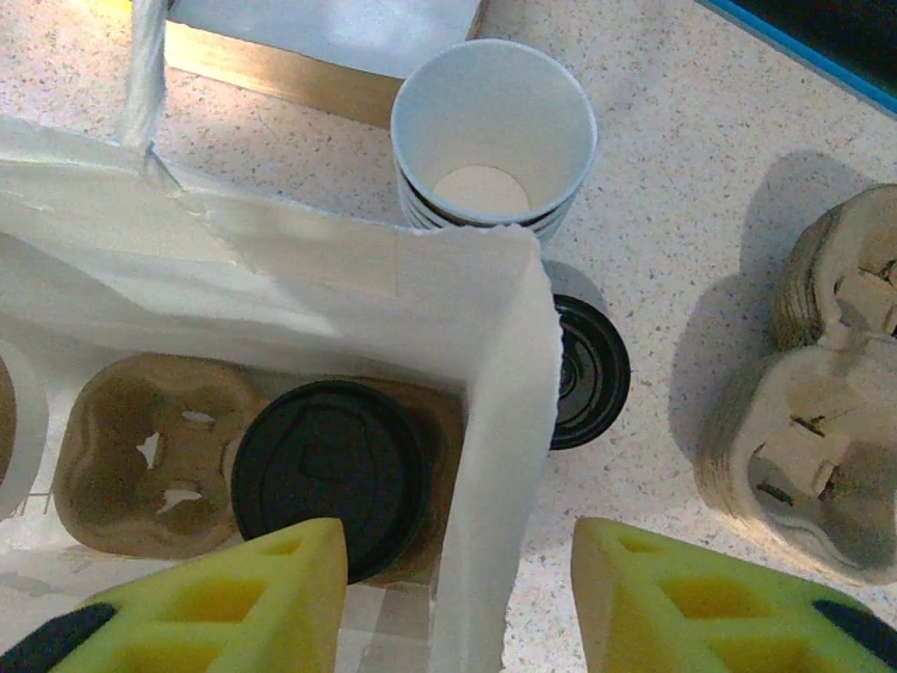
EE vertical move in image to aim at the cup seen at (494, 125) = up
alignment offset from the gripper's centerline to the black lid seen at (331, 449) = left: 0.052 meters, then down: 0.070 meters
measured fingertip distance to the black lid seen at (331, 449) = 0.148 meters
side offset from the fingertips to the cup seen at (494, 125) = right: 0.020 meters
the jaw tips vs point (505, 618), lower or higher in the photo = higher
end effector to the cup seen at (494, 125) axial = 0.238 meters
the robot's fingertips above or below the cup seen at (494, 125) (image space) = below
